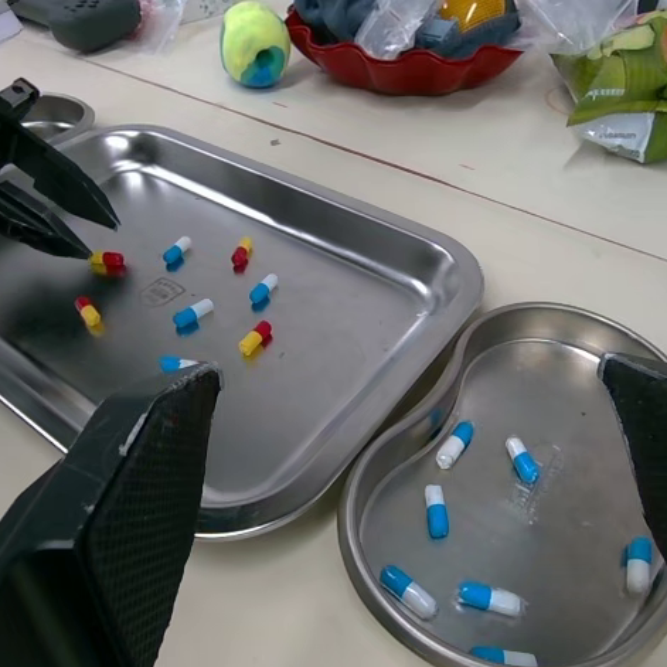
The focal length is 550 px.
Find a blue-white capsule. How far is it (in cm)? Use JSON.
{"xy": [398, 584], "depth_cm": 18.7}
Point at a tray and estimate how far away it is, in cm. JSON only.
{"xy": [550, 541], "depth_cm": 20.5}
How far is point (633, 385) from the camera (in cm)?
9.2
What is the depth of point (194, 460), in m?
0.086
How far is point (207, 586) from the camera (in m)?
0.186
